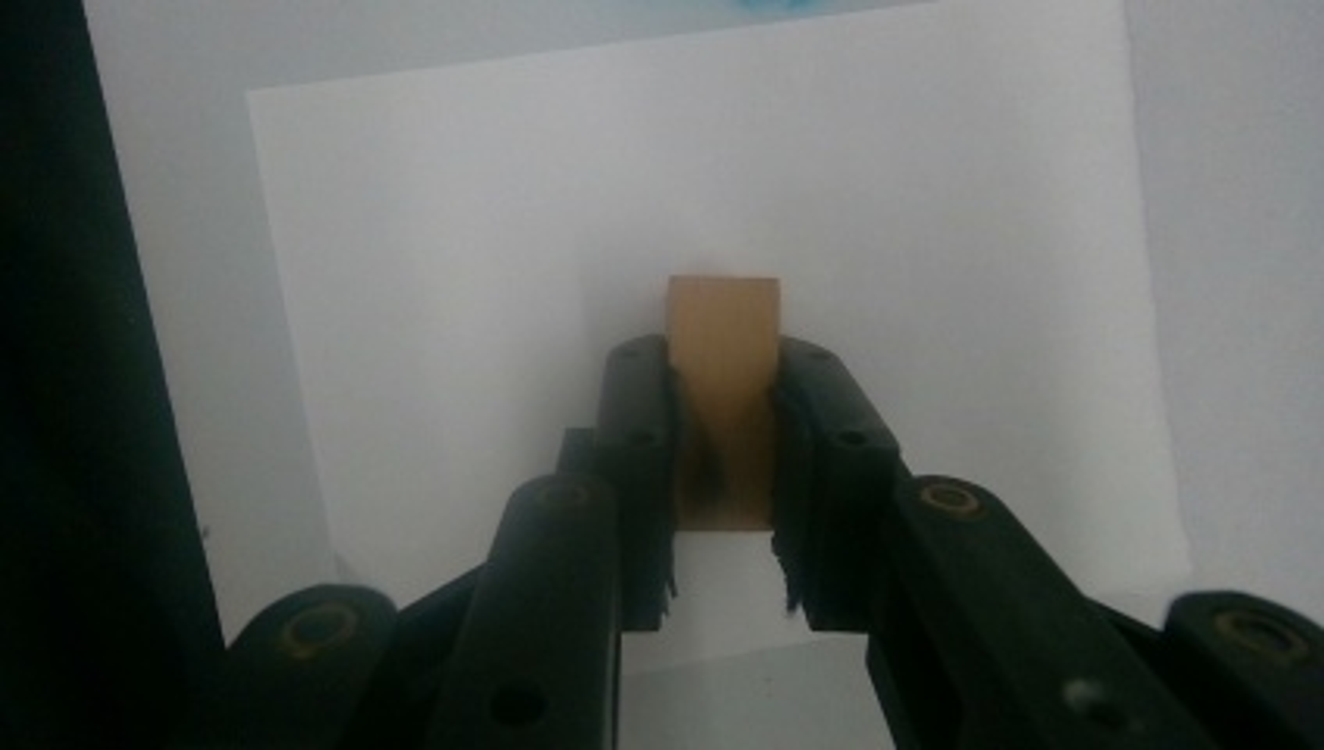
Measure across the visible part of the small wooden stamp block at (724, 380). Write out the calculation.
Actual size ~ 3.5 cm
Endpoints: (724, 276), (724, 529)
Apparent size = 529 - 276 = 253 px
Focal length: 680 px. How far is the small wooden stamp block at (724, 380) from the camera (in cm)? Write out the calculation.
Distance = focal length * actual size / apparent size = 680 * 3.5 / 253 = 9.4 cm
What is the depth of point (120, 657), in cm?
11.4
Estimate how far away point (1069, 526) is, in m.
0.124
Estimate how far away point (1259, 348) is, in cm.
12.5
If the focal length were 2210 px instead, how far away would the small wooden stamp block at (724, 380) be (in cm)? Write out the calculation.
Distance = focal length * actual size / apparent size = 2210 * 3.5 / 253 = 30.6 cm
